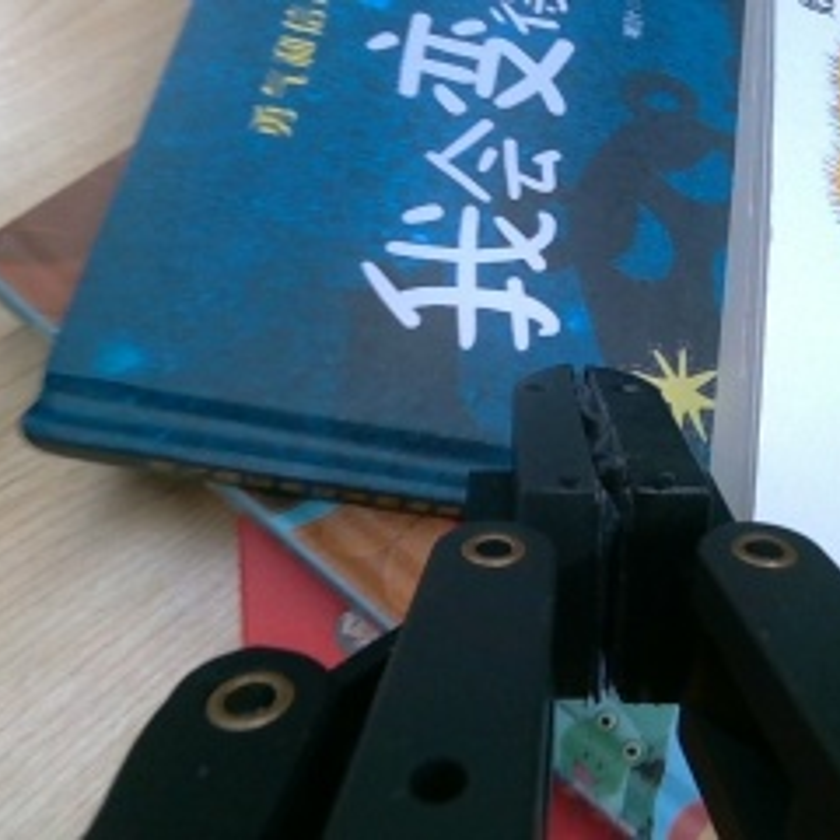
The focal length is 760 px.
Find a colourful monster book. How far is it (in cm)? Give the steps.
Position in the image: (418, 218)
Edge pixels: (92, 255), (726, 255)
Size in pixels = 726 - 92 = 634 px
Physical size ≈ 11.2 cm
Depth = focal length × physical size / size in pixels = 760 × 11.2 / 634 = 13.4 cm
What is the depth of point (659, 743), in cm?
11.4
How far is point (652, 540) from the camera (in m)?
0.077
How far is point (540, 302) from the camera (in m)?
0.133
